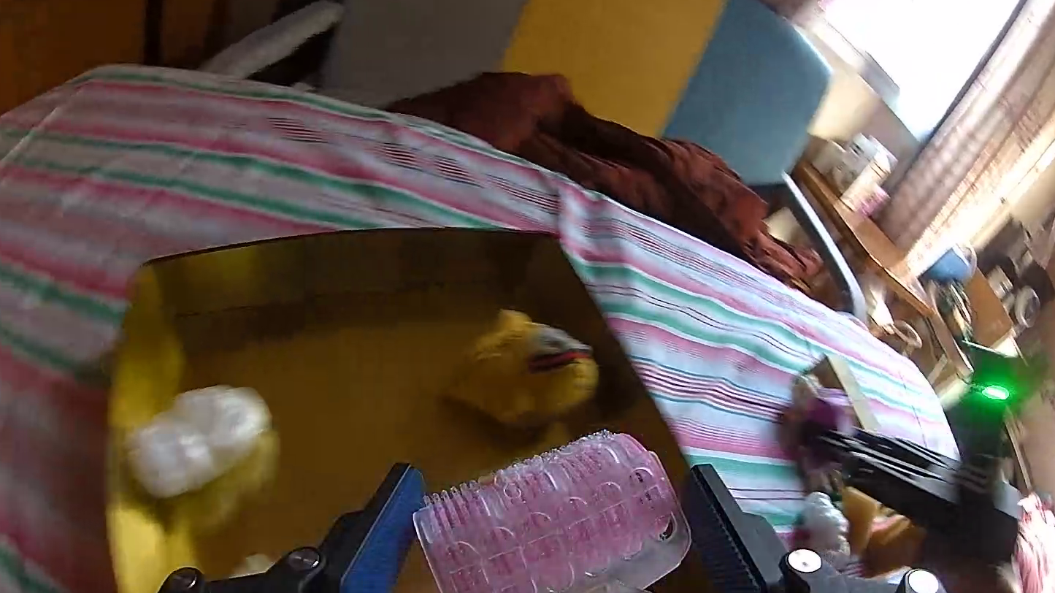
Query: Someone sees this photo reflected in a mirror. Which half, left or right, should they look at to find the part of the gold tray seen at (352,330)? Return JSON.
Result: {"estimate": "right"}
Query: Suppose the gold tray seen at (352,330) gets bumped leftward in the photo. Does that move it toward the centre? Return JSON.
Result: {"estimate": "no"}
